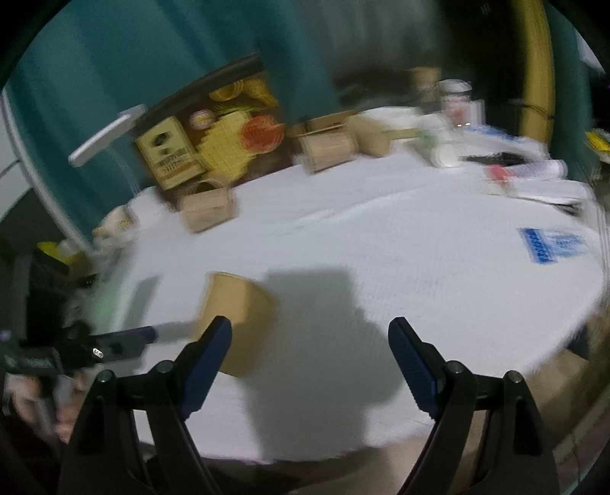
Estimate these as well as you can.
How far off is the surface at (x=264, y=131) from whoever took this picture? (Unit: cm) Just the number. 41.4
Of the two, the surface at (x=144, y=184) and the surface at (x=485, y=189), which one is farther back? surface at (x=144, y=184)
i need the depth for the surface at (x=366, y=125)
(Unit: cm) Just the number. 37.2
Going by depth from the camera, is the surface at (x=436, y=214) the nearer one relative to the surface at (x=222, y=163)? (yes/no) yes
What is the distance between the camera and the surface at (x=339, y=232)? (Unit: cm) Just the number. 28.7
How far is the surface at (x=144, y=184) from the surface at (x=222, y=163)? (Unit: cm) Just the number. 32.7
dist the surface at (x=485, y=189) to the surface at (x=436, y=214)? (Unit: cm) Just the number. 10.5
